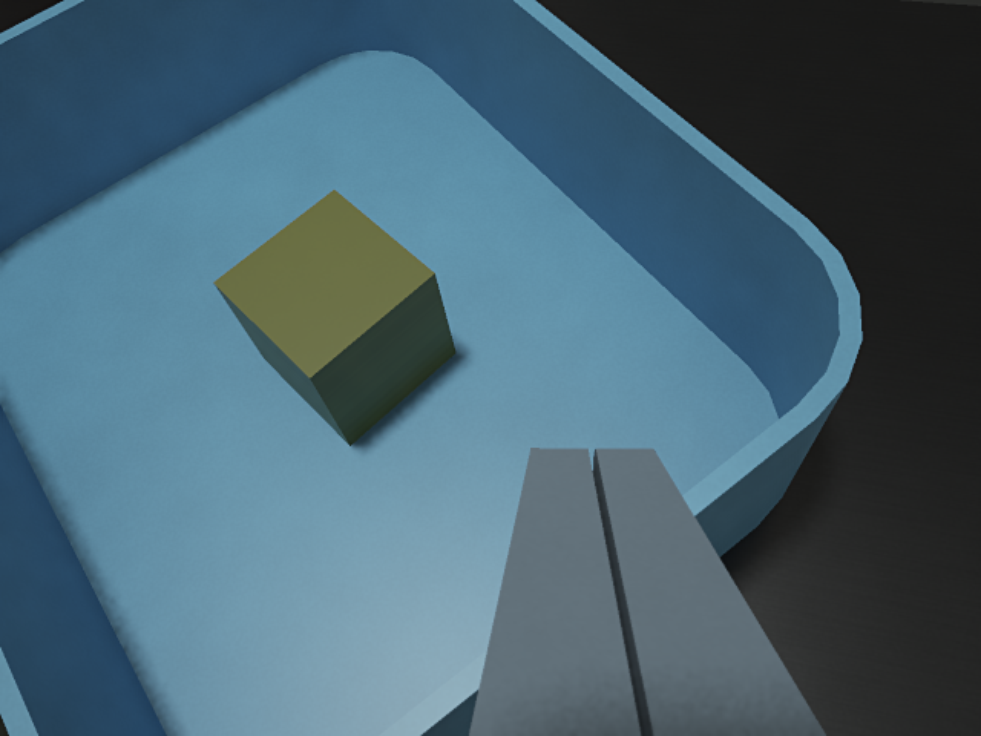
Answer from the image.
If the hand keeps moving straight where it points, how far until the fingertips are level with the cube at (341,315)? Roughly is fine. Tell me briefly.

Estimated 7 centimetres.

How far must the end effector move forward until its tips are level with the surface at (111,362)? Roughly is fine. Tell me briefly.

Still 11 centimetres.

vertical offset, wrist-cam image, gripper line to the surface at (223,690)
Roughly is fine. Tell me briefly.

Approximately 8 centimetres down.

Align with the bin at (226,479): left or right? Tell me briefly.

Left, that's it.

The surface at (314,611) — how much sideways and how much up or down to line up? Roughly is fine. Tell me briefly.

Approximately 5 centimetres to the left and 7 centimetres down.

